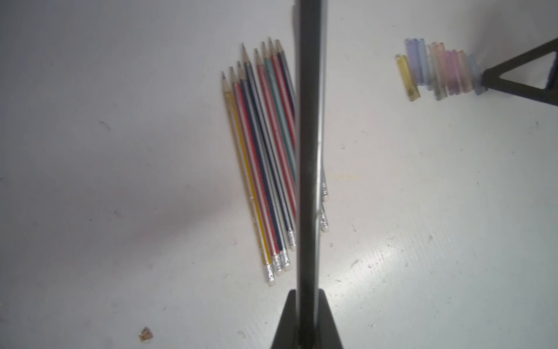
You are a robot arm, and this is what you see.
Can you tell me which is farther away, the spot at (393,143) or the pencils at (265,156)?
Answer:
spot at (393,143)
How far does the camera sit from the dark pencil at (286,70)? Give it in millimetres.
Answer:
200
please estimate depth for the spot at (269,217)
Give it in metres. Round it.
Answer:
0.19
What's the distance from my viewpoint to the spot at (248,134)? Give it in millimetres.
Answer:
189
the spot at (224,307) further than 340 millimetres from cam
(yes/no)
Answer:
No.
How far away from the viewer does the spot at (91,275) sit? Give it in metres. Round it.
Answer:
0.16
